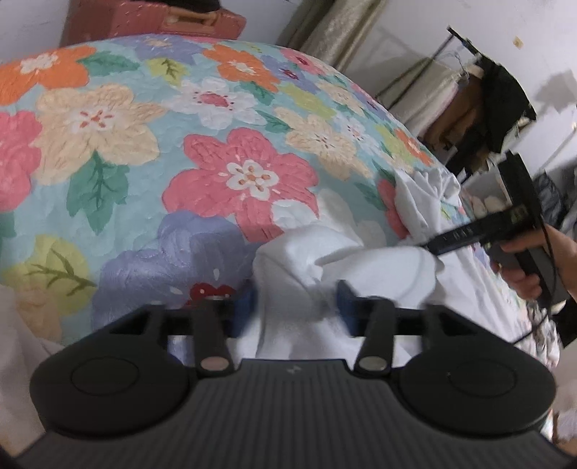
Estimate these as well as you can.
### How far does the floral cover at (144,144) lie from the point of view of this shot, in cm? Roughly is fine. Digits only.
21

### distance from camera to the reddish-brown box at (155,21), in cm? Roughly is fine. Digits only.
36

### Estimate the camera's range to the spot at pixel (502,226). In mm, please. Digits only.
221

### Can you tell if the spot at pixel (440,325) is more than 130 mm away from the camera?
No

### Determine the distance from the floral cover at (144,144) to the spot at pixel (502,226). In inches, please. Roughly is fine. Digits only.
14

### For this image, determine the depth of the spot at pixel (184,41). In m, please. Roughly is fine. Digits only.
0.37

